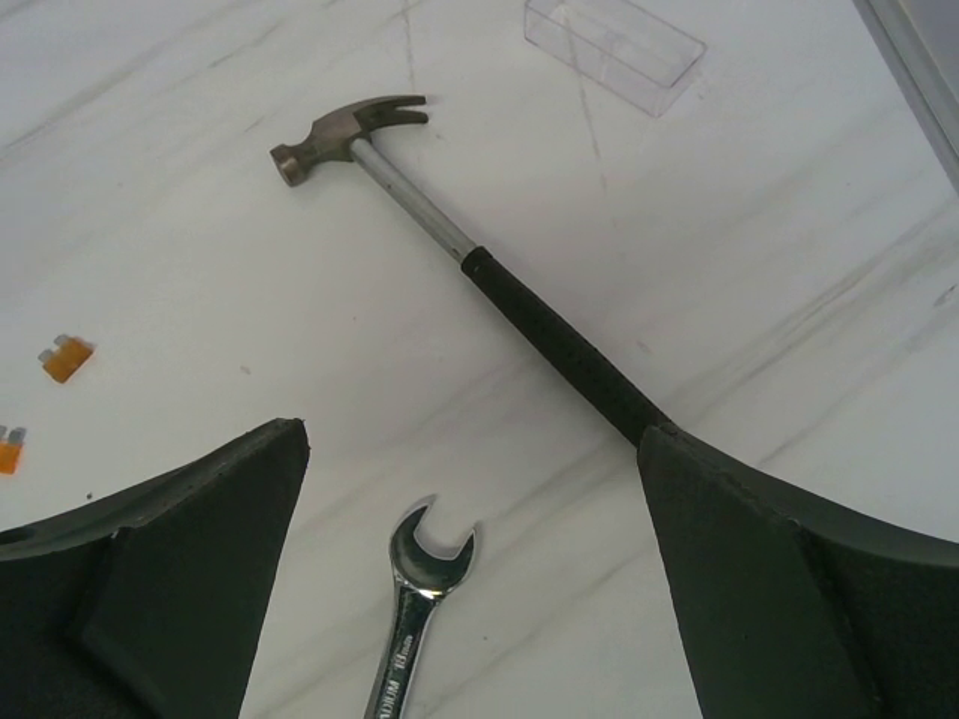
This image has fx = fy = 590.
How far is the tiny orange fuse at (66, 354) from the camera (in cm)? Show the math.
Actual size: about 2.0 cm
Endpoints: (48, 373), (81, 340)
Apparent size = sqrt((81 - 48)^2 + (373 - 340)^2) = 47 px
Distance = focal length * actual size / apparent size = 590 * 2.0 / 47 = 25.1 cm
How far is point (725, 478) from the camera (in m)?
0.103
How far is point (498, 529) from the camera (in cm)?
23.9
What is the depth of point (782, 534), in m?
0.082
